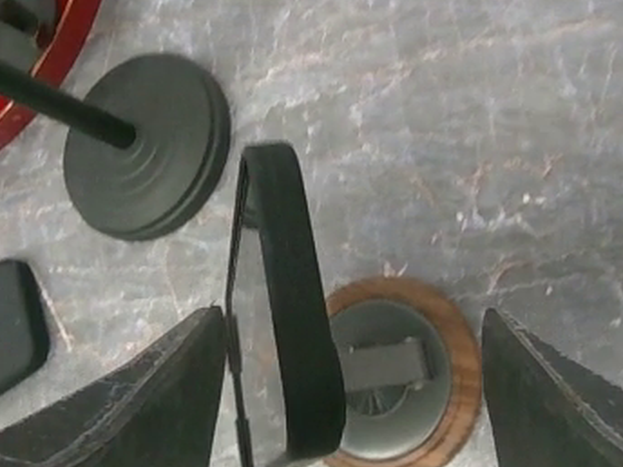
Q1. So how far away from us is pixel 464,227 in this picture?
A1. Somewhere near 322 mm.

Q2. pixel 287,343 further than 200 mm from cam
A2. No.

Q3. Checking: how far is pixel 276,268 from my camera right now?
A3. Around 153 mm.

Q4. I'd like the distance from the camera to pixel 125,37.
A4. Somewhere near 454 mm.

